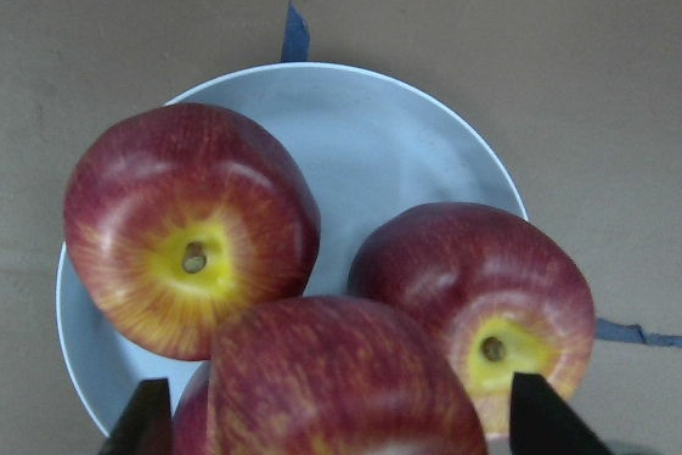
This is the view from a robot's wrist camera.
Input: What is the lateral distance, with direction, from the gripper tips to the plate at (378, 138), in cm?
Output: Right by 1.9cm.
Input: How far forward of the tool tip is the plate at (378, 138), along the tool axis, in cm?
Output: About 6.5cm.
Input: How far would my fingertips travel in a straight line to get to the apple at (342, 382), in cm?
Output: About 5.0cm.
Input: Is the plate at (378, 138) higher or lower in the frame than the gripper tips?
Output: Higher.
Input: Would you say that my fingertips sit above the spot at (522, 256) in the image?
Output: No.
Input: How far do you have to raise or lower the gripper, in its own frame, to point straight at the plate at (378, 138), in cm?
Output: Up by 7.1cm.
